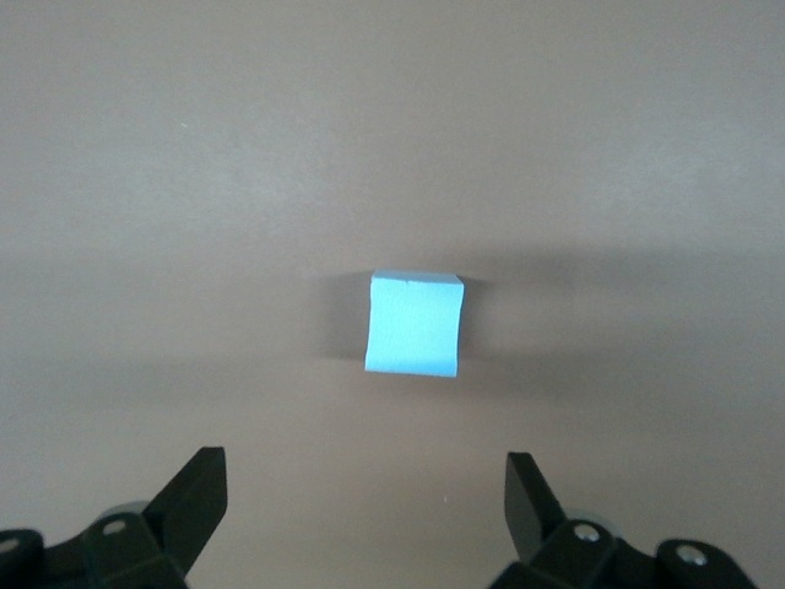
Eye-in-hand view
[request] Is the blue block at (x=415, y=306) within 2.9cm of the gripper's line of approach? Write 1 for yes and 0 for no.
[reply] 0
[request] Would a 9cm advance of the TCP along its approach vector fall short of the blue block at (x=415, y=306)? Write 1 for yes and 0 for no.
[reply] 1
